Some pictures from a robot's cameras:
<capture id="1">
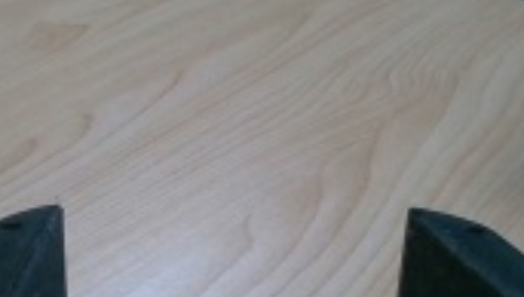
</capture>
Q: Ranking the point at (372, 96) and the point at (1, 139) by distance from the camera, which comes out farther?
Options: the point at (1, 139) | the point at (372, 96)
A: the point at (372, 96)
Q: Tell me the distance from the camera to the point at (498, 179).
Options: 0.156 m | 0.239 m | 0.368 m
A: 0.368 m
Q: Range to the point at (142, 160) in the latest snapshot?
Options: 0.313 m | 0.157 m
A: 0.313 m
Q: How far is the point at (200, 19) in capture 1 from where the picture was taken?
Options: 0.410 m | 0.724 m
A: 0.410 m
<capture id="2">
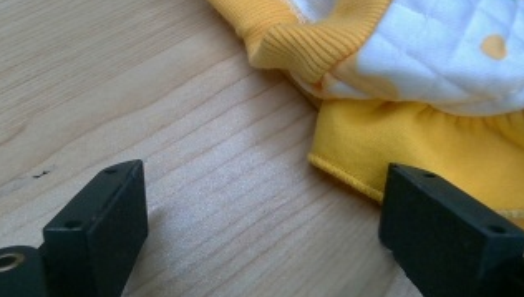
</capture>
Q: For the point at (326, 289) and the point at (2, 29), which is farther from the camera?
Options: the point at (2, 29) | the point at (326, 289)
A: the point at (2, 29)
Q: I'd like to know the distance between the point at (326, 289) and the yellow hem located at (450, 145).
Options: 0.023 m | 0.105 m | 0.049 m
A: 0.049 m
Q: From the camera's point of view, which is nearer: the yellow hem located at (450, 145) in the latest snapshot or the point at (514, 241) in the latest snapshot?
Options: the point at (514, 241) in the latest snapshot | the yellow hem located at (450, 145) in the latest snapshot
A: the point at (514, 241) in the latest snapshot
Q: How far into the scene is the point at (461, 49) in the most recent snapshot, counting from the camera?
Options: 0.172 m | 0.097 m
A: 0.097 m
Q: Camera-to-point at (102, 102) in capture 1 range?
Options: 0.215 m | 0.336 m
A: 0.336 m
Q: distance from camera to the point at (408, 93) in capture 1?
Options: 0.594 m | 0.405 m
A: 0.405 m
